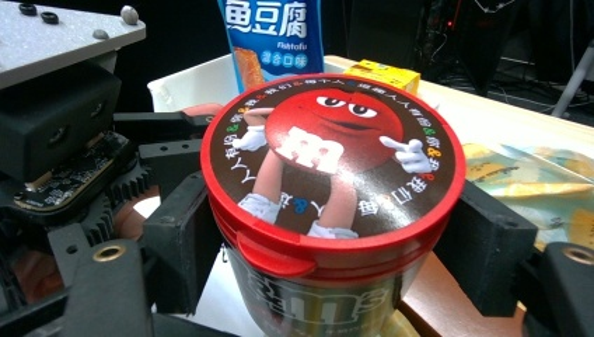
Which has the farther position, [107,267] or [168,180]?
[168,180]

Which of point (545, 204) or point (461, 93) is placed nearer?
point (545, 204)

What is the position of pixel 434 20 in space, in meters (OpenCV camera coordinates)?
(0.788, -0.840, 1.721)

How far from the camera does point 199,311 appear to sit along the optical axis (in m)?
0.236

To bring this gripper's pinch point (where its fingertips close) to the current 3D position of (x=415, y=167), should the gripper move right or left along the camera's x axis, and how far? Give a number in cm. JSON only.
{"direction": "right", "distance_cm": 1.8}

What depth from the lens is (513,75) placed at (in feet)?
6.009

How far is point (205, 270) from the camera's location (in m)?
0.081

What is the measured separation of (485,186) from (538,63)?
6.500 feet

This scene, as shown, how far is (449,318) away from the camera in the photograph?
6.63 inches

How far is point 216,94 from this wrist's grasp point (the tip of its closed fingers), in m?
0.375

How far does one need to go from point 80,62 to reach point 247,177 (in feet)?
0.269

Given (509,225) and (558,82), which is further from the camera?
(558,82)

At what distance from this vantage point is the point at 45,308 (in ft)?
0.182

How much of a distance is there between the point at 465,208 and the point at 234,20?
14.79 inches

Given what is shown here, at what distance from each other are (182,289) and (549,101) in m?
2.107

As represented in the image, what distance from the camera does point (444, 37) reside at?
1822 millimetres

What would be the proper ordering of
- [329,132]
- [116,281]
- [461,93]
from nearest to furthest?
[116,281] < [329,132] < [461,93]

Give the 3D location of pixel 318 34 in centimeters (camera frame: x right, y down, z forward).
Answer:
(2.4, -14.6, 33.3)

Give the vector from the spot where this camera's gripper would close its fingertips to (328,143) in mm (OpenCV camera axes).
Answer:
(-1, -12, -38)

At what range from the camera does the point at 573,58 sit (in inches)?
57.55

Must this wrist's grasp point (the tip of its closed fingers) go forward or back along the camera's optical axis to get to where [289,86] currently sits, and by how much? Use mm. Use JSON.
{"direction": "back", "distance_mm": 20}

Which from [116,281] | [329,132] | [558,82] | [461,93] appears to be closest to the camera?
[116,281]

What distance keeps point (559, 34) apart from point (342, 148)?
2.068 m

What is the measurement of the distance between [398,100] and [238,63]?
35.9cm

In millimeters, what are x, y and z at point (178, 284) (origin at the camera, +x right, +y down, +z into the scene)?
(-27, 27, 70)

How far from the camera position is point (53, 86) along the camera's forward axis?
9.3 cm

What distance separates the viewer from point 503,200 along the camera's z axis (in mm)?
213
